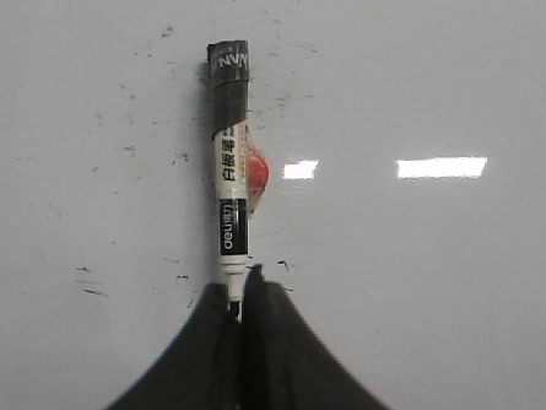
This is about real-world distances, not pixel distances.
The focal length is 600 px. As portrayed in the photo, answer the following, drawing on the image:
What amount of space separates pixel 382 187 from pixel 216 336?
0.241 m

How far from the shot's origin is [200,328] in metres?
0.104

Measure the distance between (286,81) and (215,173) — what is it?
0.222 feet

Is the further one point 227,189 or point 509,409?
point 509,409

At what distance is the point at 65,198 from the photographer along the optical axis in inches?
12.60

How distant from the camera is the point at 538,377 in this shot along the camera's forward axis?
333 mm

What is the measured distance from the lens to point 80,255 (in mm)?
321

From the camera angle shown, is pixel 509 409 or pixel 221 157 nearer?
pixel 221 157

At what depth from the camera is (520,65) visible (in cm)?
33.3

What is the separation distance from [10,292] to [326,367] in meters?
0.275

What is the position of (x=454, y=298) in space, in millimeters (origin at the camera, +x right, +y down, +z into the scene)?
(97, 50, 331)

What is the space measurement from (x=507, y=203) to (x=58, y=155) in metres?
0.244

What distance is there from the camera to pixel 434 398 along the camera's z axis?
0.331 m

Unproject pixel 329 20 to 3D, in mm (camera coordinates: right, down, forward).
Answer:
(31, -101, 328)

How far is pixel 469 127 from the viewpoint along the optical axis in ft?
1.089

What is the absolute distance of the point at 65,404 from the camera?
32.4cm

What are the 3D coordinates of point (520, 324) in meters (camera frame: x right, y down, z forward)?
(0.132, 0.064, 0.333)

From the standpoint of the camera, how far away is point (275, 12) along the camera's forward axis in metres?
0.327

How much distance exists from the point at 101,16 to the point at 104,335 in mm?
173

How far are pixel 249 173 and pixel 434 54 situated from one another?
12.2 centimetres
